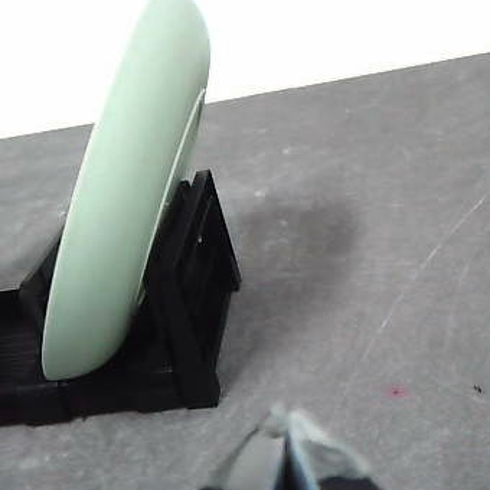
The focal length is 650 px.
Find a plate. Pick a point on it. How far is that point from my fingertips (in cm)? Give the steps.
Where the fingertips would meet: at (287, 427), depth ~ 13.4 cm
Plate: at (137, 153), depth ~ 23.7 cm
Ahead = object depth - fingertip depth = 23.7 - 13.4 = 10.3 cm
Right of the fingertips ~ -5.5 cm
Down from the fingertips ~ -8.0 cm
Total distance = sqrt(ahead**2 + right**2 + down**2) = sqrt(10.3**2 + (-5.5)**2 + (-8.0)**2) = 14.2 cm
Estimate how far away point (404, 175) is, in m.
0.50
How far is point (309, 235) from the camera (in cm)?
45.2
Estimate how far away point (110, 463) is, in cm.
30.7
